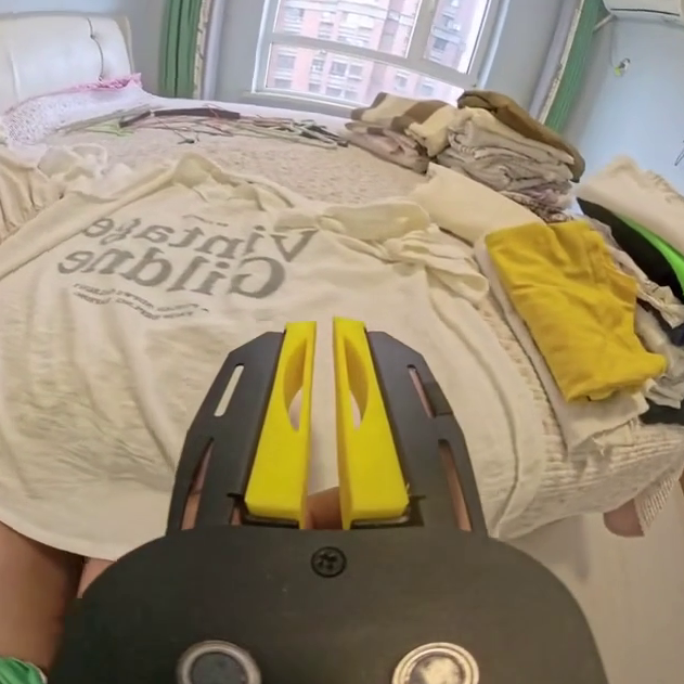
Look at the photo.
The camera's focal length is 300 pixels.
Report the depth value at the spot at (155, 85). Answer: approximately 1.60 m
Please report the distance between the lens and the spot at (550, 382). Answer: approximately 0.32 m
I'd like the distance from the camera to the spot at (353, 484). Answer: approximately 0.06 m
1 m: is the spot at (270, 100) farther than that from the camera? Answer yes or no. Answer: yes
Give me the range from the camera to the spot at (468, 74). Answer: approximately 2.00 m
